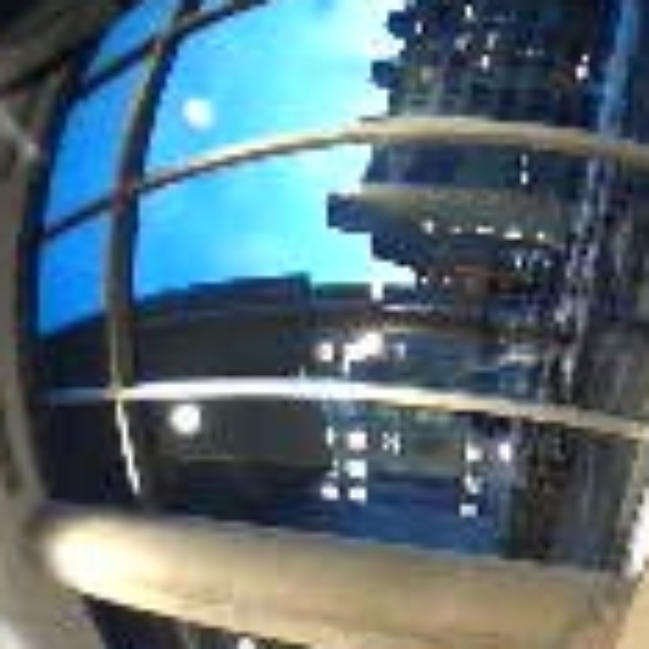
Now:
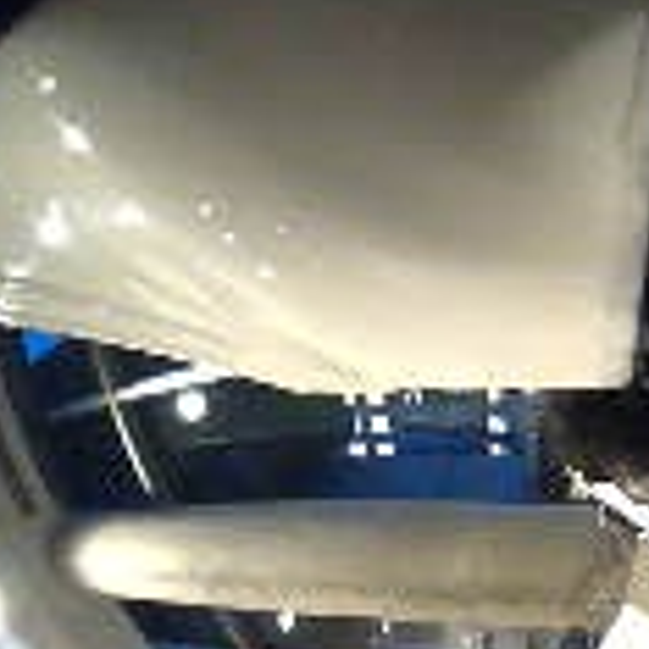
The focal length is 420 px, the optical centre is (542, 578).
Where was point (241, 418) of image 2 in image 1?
[237, 439]
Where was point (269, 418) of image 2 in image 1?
[263, 444]
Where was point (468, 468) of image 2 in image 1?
[443, 525]
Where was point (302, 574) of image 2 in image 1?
[284, 600]
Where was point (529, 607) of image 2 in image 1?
out of view
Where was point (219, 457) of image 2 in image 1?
[207, 475]
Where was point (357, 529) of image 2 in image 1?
[346, 564]
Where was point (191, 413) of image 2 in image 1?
[186, 426]
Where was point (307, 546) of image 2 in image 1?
[294, 574]
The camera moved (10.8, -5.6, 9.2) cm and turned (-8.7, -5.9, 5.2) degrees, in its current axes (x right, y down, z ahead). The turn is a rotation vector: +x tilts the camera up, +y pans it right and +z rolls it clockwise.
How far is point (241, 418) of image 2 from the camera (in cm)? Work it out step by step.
Same point in image 1: (237, 439)
Lens distortion: too large to triangulate
Depth by eye: about 212.7 cm
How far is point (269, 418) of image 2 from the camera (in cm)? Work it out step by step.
Same point in image 1: (263, 444)
Lens distortion: too large to triangulate
Depth by eye: about 215.4 cm
